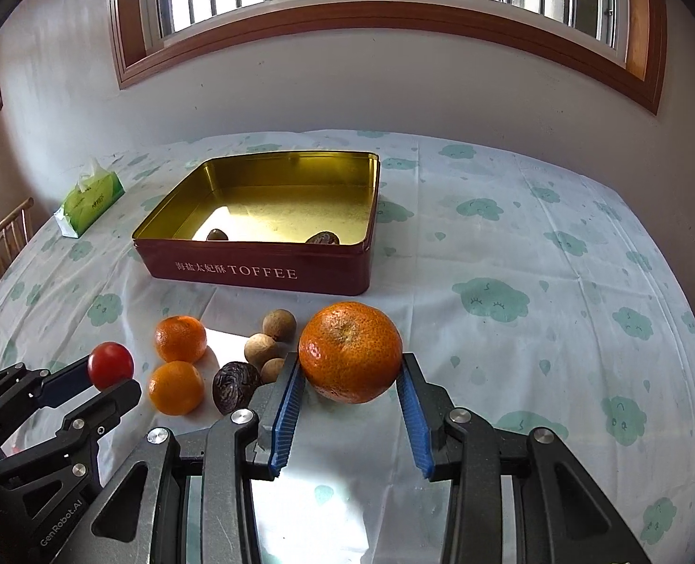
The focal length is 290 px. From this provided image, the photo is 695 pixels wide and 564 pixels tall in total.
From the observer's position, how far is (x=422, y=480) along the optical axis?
0.14 meters

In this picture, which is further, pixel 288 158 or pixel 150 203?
pixel 150 203

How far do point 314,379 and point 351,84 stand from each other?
0.64 meters

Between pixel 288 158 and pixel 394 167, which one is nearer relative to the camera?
pixel 288 158

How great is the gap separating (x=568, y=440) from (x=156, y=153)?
87.1 cm

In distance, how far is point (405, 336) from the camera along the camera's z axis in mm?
207

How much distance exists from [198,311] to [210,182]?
221 mm

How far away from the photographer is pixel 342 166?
1.078 feet

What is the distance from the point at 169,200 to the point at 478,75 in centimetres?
61.2

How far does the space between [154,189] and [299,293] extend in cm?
38.6

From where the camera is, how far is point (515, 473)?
0.06 metres

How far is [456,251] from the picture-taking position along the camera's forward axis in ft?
0.88

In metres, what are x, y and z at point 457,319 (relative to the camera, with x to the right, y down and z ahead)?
(0.086, 0.029, 0.215)

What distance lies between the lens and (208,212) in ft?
1.10

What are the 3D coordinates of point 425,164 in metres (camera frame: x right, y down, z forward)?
(0.117, -0.177, 0.402)

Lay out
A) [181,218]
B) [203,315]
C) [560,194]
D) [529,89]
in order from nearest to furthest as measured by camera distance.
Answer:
[203,315], [181,218], [560,194], [529,89]

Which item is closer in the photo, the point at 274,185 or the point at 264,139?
the point at 274,185

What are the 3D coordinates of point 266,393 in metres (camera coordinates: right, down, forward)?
(-0.028, 0.038, 0.091)

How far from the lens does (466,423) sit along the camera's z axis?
0.07 metres

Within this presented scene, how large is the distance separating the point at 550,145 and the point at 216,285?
0.72 metres

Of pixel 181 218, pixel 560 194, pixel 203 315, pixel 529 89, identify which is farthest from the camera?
pixel 529 89

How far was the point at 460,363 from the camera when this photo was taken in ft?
0.62

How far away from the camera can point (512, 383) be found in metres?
0.17
